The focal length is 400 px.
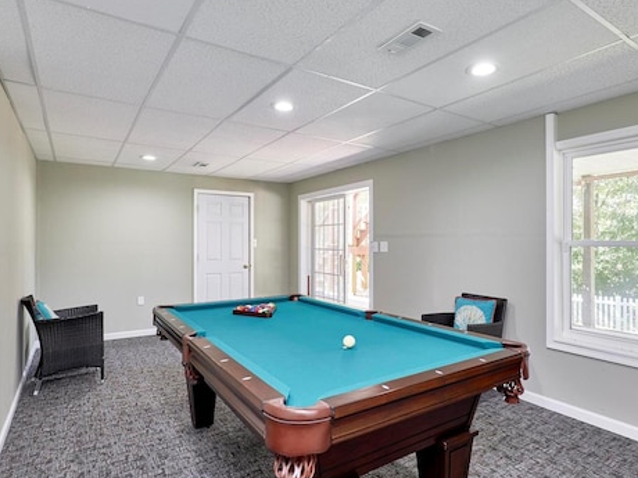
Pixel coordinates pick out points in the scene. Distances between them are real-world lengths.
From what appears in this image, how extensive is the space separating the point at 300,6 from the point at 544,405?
324cm

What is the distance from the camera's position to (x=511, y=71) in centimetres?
232

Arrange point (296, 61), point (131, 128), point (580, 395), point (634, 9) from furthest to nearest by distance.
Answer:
1. point (131, 128)
2. point (580, 395)
3. point (296, 61)
4. point (634, 9)

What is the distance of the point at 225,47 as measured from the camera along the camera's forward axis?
7.04 feet

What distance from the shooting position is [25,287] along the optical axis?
4053 mm

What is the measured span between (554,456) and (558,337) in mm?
978

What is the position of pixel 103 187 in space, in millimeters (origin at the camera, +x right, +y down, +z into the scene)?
(-2835, -677, 5571)

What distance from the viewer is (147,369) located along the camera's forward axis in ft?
13.8

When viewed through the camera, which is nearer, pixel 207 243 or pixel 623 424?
pixel 623 424

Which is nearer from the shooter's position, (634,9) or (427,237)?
(634,9)

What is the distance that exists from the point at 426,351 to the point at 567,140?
214cm

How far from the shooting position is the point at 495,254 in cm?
344

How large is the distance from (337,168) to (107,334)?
3.76m

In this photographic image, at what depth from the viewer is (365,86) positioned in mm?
2608

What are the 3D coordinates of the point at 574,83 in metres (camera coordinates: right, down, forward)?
(1.63, -0.99, 2.47)

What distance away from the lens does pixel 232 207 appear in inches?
252

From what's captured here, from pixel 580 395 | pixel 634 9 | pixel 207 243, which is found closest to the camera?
pixel 634 9

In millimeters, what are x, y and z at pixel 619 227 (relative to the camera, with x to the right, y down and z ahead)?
(2187, -81, 2777)

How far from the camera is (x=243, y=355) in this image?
1.90m

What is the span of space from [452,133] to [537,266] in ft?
4.66

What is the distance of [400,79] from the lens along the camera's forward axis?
248cm

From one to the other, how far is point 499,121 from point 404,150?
126 centimetres

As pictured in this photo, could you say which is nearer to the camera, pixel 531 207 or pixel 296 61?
pixel 296 61
